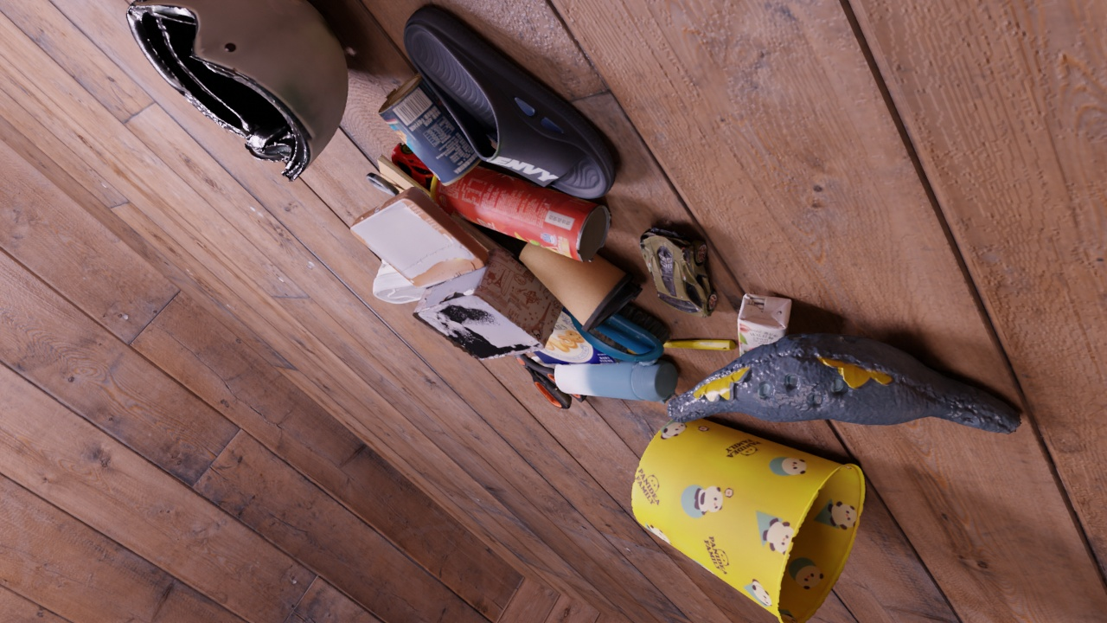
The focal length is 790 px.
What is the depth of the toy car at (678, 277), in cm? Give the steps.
Opposite edges: (678, 232), (678, 310)
Physical span parallel to the image plane ≈ 8.8 cm
Apparent span = 310 - 232 = 78 px
Distance from the camera = focal length * physical span / apparent span = 790 * 8.8 / 78 = 89.1 cm
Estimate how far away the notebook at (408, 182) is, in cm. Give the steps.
Opposite edges: (377, 160), (493, 250)
Physical span parallel to the image plane ≈ 20.1 cm
Apparent span = sqrt((493 - 377)^2 + (250 - 160)^2) = 147 px
Distance from the camera = focal length * physical span / apparent span = 790 * 20.1 / 147 = 108.0 cm
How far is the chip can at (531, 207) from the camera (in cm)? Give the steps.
Opposite edges: (433, 181), (606, 238)
Physical span parallel to the image plane ≈ 21.6 cm
Apparent span = sqrt((606 - 433)^2 + (238 - 181)^2) = 182 px
Distance from the camera = focal length * physical span / apparent span = 790 * 21.6 / 182 = 93.8 cm
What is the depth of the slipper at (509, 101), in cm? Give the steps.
Opposite edges: (404, 30), (611, 188)
Physical span parallel to the image plane ≈ 26.9 cm
Apparent span = sqrt((611 - 404)^2 + (188 - 30)^2) = 260 px
Distance from the camera = focal length * physical span / apparent span = 790 * 26.9 / 260 = 81.7 cm
